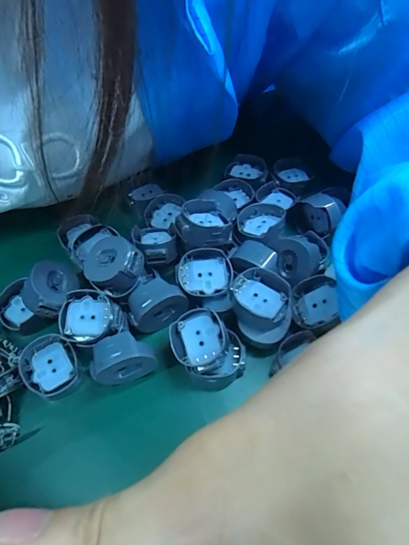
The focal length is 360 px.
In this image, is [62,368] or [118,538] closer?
[118,538]

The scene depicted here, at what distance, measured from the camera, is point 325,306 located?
175mm

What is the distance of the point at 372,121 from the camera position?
181 mm

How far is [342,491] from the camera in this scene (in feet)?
0.20

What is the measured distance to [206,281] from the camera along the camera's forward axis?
18.5 centimetres

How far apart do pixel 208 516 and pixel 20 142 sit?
16.8 cm

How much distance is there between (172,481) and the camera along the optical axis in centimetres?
7.7

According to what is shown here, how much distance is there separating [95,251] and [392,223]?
0.14 metres

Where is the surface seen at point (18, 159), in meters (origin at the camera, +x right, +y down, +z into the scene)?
(-0.090, -0.055, 0.175)

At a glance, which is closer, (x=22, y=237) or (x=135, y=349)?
(x=135, y=349)

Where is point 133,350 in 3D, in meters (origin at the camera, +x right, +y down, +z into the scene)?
(-0.032, 0.035, 0.160)

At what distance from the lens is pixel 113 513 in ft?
0.26

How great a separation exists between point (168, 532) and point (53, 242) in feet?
0.61

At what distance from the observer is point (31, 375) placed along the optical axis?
0.17m

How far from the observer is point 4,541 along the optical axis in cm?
8.0

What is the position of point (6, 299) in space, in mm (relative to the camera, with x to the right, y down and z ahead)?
(-106, 14, 193)

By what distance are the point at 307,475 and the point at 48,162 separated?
173mm

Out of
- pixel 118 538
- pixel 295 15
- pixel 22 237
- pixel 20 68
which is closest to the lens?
pixel 118 538

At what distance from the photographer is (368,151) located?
7.23 inches

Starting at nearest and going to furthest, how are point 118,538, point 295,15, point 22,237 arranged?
point 118,538 → point 295,15 → point 22,237

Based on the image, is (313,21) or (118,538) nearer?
(118,538)

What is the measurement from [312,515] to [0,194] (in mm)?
202

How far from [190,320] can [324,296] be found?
6.7 cm
